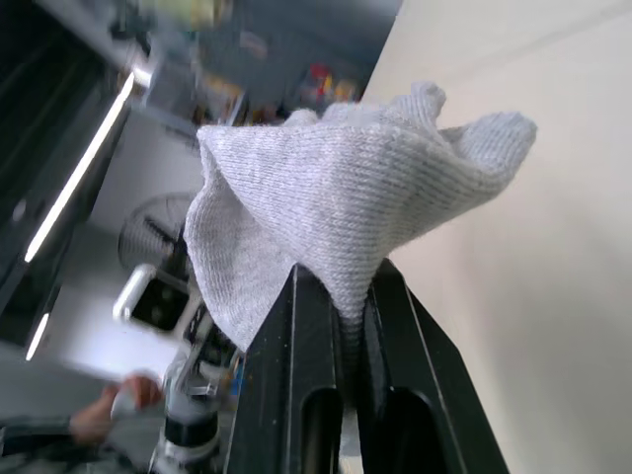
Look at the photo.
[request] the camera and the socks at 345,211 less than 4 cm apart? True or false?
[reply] false
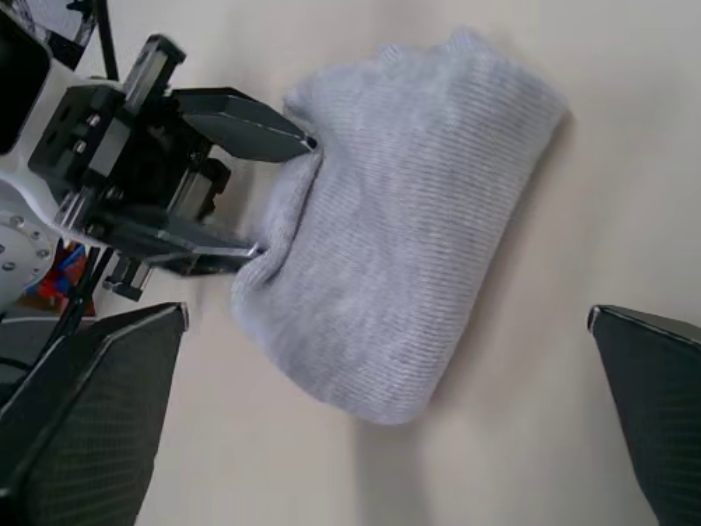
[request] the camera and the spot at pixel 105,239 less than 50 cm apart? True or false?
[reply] true
